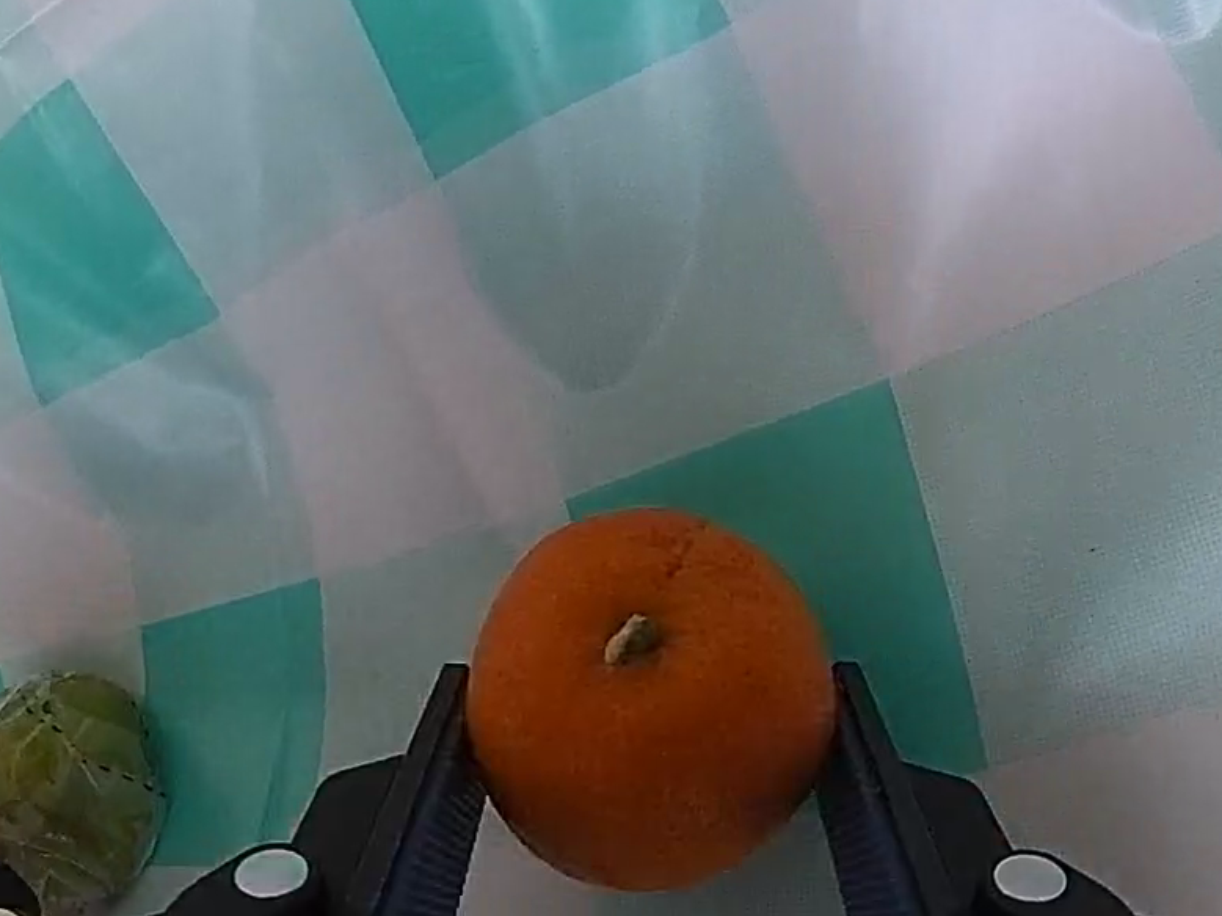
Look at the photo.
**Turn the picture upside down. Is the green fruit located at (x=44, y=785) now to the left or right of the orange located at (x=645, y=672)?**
right

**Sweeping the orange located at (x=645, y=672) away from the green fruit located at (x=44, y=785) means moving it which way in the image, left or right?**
right

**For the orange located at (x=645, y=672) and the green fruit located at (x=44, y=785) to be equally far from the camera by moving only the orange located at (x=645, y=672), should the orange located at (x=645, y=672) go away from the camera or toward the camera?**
away from the camera

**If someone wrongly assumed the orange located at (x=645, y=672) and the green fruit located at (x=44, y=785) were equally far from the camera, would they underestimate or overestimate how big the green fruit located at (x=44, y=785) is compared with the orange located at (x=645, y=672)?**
underestimate

